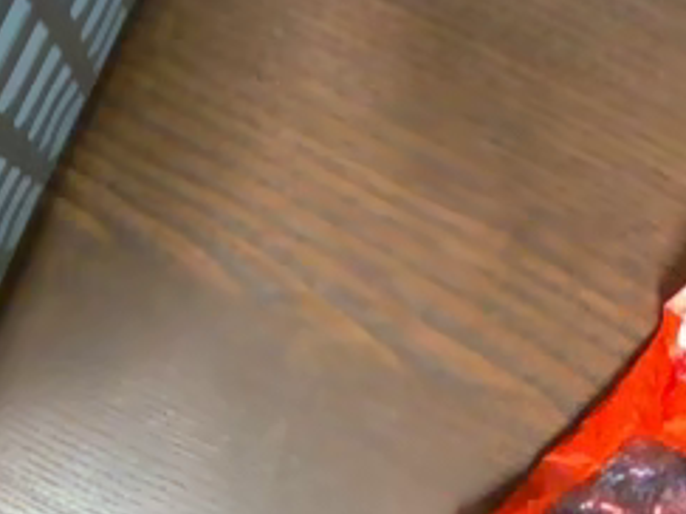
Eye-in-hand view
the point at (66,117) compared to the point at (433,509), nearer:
The point at (66,117).
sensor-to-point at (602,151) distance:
39.4 cm.
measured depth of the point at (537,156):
39.2 cm.
